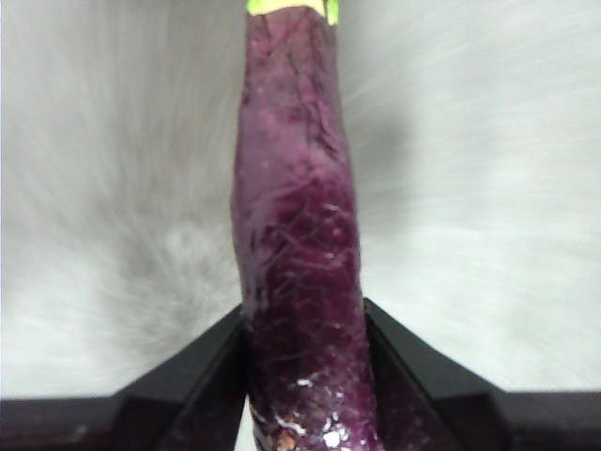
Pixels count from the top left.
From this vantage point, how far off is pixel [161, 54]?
~15.6 cm
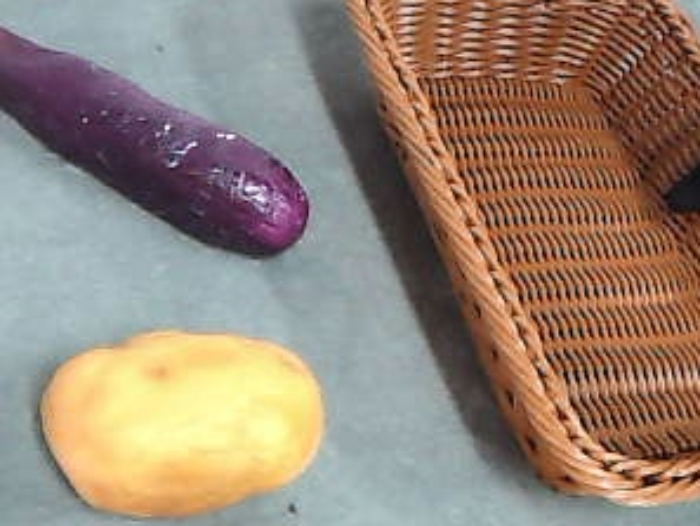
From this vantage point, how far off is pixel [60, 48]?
~50.3 cm
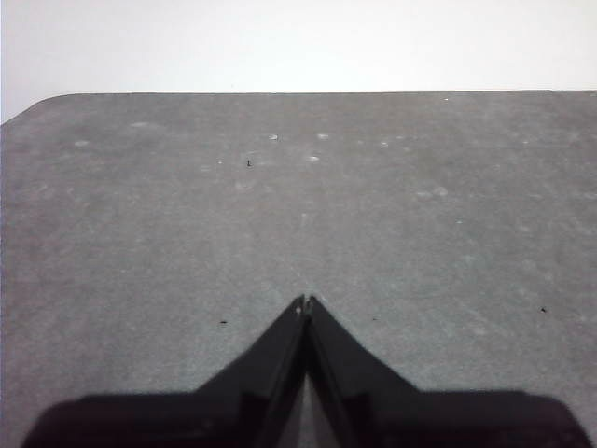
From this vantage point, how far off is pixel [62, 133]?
~56.6 cm
